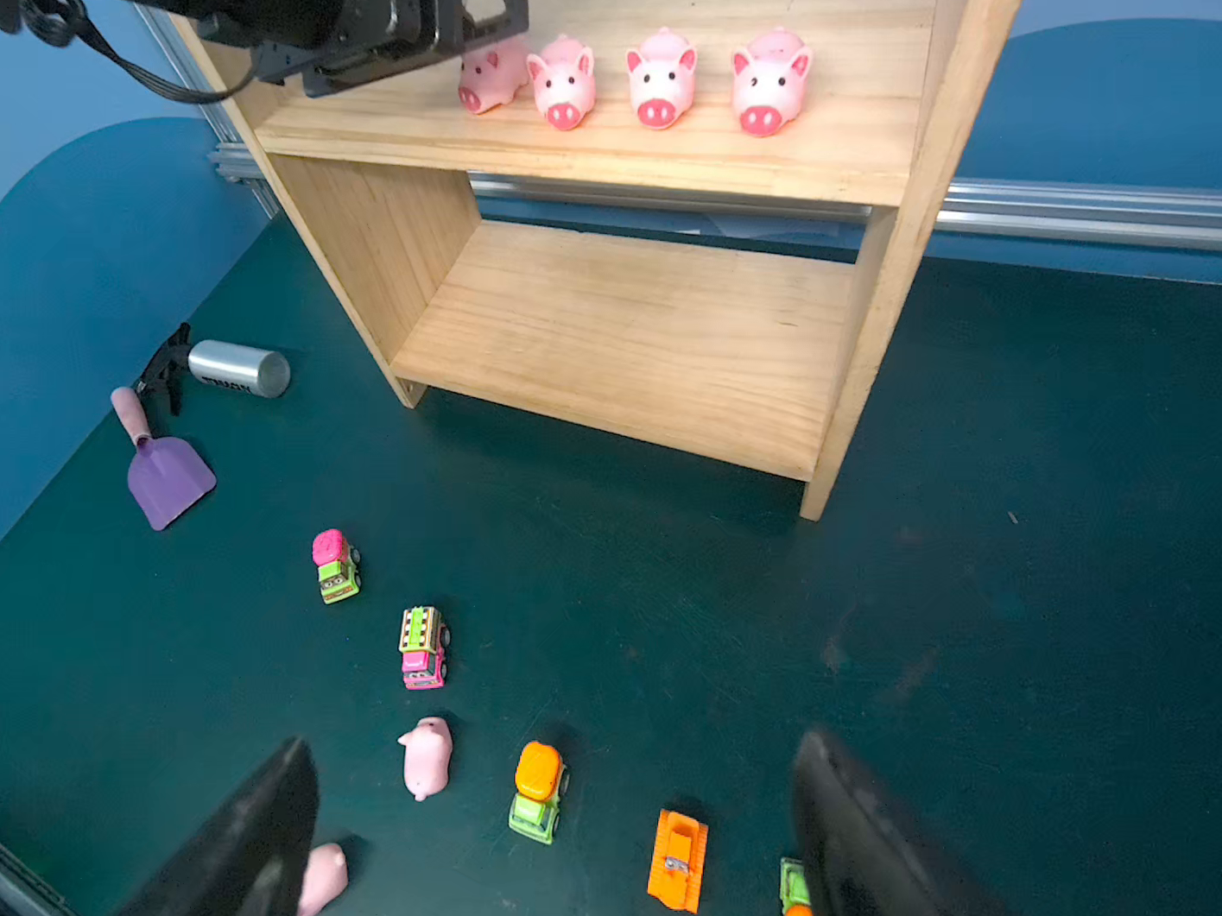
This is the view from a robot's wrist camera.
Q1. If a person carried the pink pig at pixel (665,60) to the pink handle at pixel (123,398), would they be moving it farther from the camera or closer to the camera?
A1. Farther

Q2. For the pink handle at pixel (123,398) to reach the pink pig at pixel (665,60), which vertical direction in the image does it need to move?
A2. Up

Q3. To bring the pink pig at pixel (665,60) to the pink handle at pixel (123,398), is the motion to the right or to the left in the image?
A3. Left

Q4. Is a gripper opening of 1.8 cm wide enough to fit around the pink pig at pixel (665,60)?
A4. No

